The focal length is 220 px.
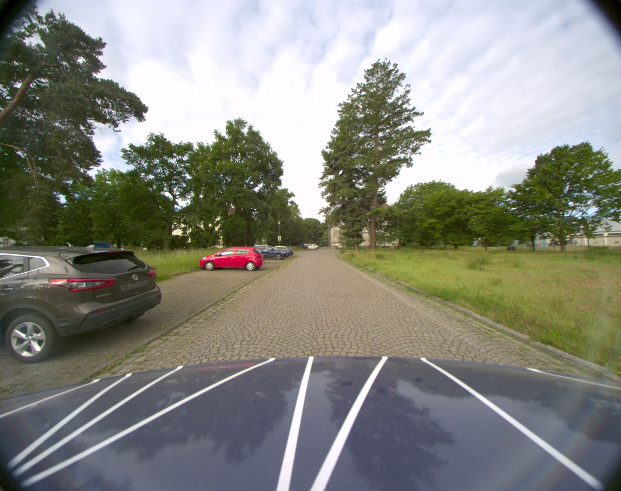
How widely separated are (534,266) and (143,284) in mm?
19546

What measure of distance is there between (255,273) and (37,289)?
10.4m

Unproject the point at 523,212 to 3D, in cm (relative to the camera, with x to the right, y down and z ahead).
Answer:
(2774, -463, 2861)

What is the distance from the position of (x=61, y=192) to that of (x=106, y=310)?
24637 millimetres

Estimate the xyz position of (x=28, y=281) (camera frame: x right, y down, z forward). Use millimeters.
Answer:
(-3896, 464, 3005)

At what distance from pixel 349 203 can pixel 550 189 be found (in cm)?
2234

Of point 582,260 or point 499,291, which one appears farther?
point 582,260

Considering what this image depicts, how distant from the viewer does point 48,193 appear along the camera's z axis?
17392mm

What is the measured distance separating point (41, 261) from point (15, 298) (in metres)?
0.65

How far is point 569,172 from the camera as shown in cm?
2108

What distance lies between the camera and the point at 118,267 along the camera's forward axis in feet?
12.8

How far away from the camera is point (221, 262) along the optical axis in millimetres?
13250

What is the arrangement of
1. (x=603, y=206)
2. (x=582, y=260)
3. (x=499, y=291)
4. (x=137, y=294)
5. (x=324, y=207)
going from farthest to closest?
(x=324, y=207) → (x=603, y=206) → (x=582, y=260) → (x=499, y=291) → (x=137, y=294)

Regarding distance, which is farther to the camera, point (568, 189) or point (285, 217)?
point (285, 217)

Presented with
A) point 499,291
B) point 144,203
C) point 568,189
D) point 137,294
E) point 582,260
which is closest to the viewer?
point 137,294

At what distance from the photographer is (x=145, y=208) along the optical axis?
3091cm

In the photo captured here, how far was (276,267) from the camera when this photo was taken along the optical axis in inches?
632

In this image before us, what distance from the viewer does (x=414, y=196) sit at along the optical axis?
5407 cm

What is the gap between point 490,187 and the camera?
3358 centimetres

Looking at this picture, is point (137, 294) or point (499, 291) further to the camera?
point (499, 291)

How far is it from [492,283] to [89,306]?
1128 centimetres

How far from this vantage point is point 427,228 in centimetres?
4066

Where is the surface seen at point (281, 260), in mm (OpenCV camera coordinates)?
(-3328, 1347, 24240)
